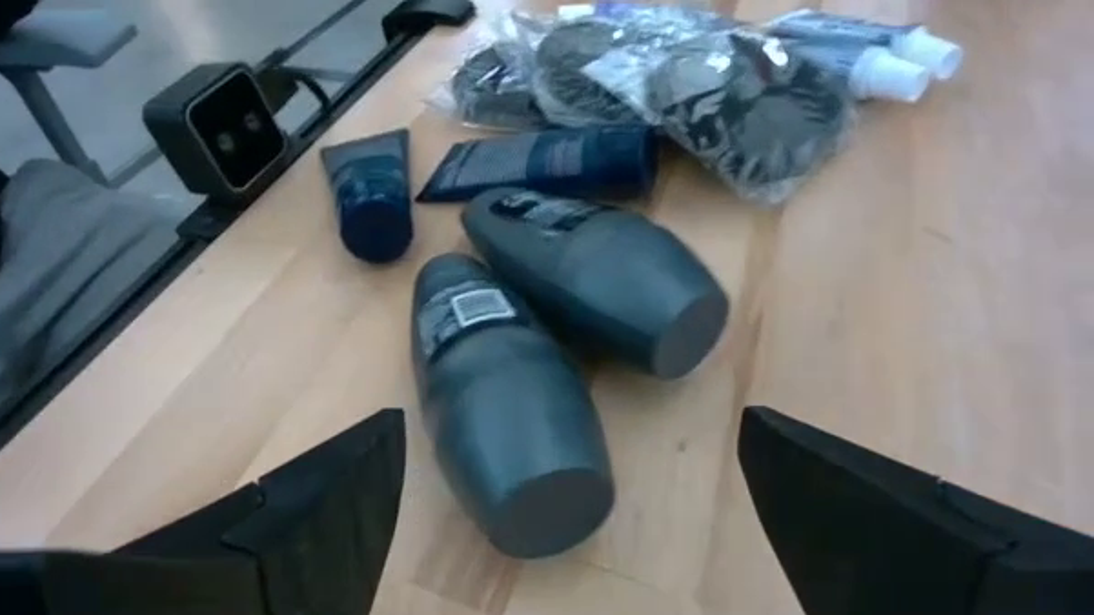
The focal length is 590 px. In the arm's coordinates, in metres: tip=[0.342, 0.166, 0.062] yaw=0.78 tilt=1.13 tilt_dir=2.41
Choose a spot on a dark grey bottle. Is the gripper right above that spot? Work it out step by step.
Dark grey bottle: at (508, 412)
Going straight down, the gripper lands at: (581, 535)
Offset right in the image ≈ -0.015 m
Offset up in the image ≈ 0.022 m
Image right, in the arm's axes = (cos(yaw), sin(yaw)) = (cos(0.78), sin(0.78)) = (0.711, 0.703)
Image up, in the arm's axes = (-sin(yaw), cos(yaw)) = (-0.703, 0.711)
Move = offset right · image right + offset up · image up = -0.015 · (0.711, 0.703) + 0.022 · (-0.703, 0.711) = (-0.026, 0.005) m
Goal = tip + move = (0.342, 0.166) + (-0.026, 0.005) = (0.316, 0.171) m
Distance to move = √((-0.026)² + 0.005²) = 0.026 m
Lined up (within 0.02 m)? 0.026 ≥ 0.02, so no
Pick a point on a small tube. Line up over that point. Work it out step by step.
Small tube: at (368, 171)
Going straight down, the gripper lands at: (581, 535)
Offset right in the image ≈ -0.075 m
Offset up in the image ≈ 0.150 m
Image right, in the arm's axes = (cos(yaw), sin(yaw)) = (cos(0.78), sin(0.78)) = (0.711, 0.703)
Image up, in the arm's axes = (-sin(yaw), cos(yaw)) = (-0.703, 0.711)
Move = offset right · image right + offset up · image up = -0.075 · (0.711, 0.703) + 0.150 · (-0.703, 0.711) = (-0.159, 0.054) m
Goal = tip + move = (0.342, 0.166) + (-0.159, 0.054) = (0.183, 0.220) m
Distance to move = √((-0.159)² + 0.054²) = 0.168 m
Lined up already (within 0.02 m)? 0.168 ≥ 0.02, so no
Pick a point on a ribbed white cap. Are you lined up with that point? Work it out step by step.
Ribbed white cap: at (931, 51)
Going straight down, the gripper lands at: (581, 535)
Offset right in the image ≈ 0.175 m
Offset up in the image ≈ 0.214 m
Image right, in the arm's axes = (cos(yaw), sin(yaw)) = (cos(0.78), sin(0.78)) = (0.711, 0.703)
Image up, in the arm's axes = (-sin(yaw), cos(yaw)) = (-0.703, 0.711)
Move = offset right · image right + offset up · image up = 0.175 · (0.711, 0.703) + 0.214 · (-0.703, 0.711) = (-0.026, 0.275) m
Goal = tip + move = (0.342, 0.166) + (-0.026, 0.275) = (0.316, 0.441) m
Distance to move = √((-0.026)² + 0.275²) = 0.276 m
Lined up (within 0.02 m)? 0.276 ≥ 0.02, so no
